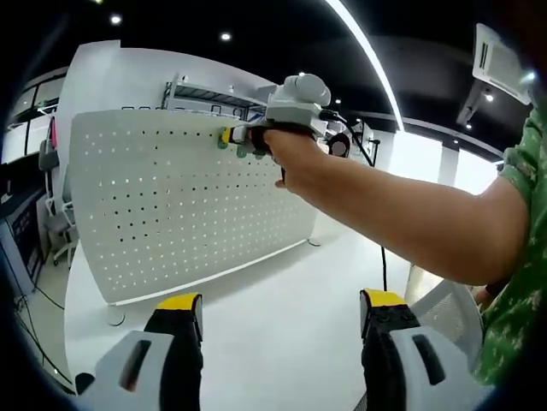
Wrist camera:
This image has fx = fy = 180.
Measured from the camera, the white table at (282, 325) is 0.311 metres away.
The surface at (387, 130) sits 4.563 metres from the camera.
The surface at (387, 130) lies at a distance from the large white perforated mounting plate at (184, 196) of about 6.131 metres.
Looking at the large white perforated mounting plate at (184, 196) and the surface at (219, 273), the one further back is the surface at (219, 273).
